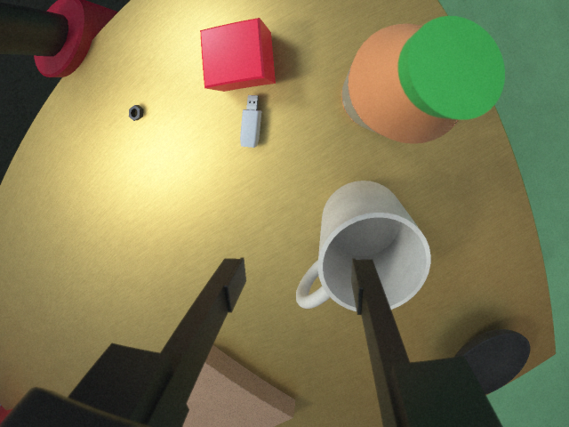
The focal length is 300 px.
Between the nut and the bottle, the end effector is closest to the bottle.
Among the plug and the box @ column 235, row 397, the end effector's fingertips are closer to the plug.
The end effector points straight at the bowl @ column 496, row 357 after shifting 232 mm to the right and 204 mm down.
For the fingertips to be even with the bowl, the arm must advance 138 mm.
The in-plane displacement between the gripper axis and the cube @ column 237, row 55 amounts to 47 mm to the left and 111 mm up.
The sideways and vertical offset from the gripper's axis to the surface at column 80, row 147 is 246 mm to the left and 58 mm up.
